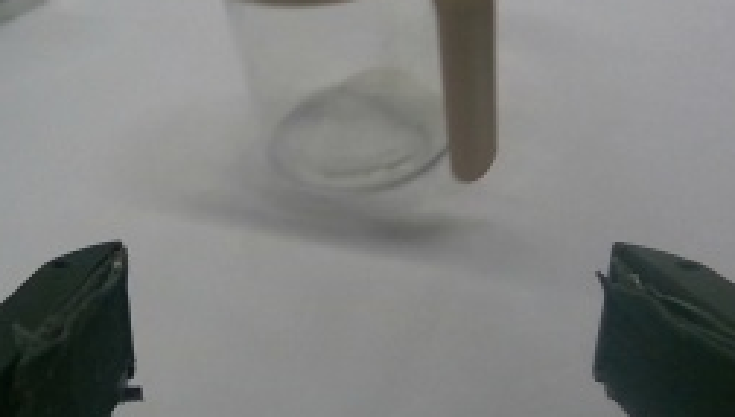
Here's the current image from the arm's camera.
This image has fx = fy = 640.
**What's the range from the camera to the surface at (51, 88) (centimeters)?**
About 32.9 cm from the camera.

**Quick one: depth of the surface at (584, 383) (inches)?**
Roughly 7.0 in from the viewpoint.

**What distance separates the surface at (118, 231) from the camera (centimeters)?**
It's about 24.2 cm away.

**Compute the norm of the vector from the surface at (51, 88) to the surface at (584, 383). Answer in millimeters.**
Best guess: 297 mm.

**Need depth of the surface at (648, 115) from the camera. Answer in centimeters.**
26.0 cm from the camera.

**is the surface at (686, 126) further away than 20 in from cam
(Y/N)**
N.

